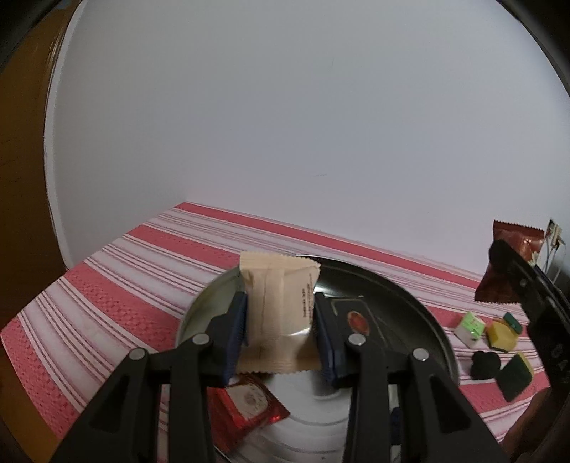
Q1. In this picture, how far from the camera is the point at 149,147? Tell me briefly.
A1. Approximately 20.8 in.

Q2. Which is farther out, the round metal tin seen at 420,320 or the beige snack packet seen at 278,310? Answer in a sentence.
A2. The round metal tin is further away.

Q3. What distance separates the point at 432,240 from the camera? Tell me briefly.
A3. Somewhere near 19.7 in.

Q4. Could you estimate how far the point at 165,274 is from the camera? Tell me briefly.
A4. Around 11.8 in.

Q5. Between the point at 133,315 and the point at 183,71, which is nearer the lens? Answer in a sentence.
A5. The point at 133,315 is in front.

Q6. From the camera, how far is the point at 256,209? Answer in a sentence.
A6. The point at 256,209 sits about 22.2 in away.

